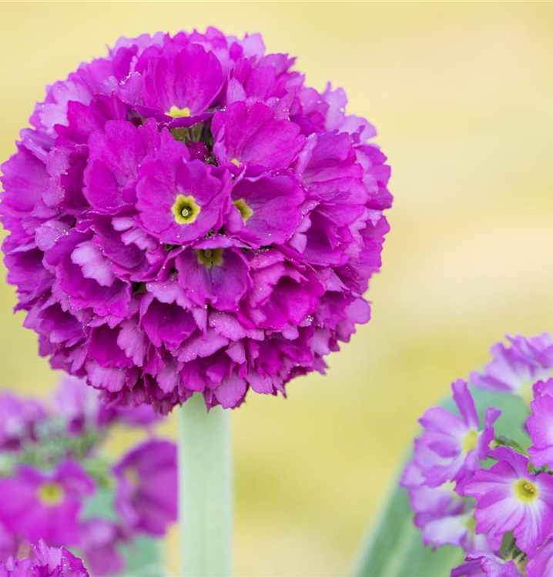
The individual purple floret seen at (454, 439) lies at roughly 25.4 cm from the camera.
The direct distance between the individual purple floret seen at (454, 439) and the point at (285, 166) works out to 5.7 cm.
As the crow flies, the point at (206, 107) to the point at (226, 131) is 0.7 cm.
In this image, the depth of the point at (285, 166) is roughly 22.6 cm.
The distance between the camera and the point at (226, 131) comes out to 22.7 cm.
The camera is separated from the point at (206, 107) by 23.2 cm.
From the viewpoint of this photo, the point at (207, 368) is 22.8 cm away.
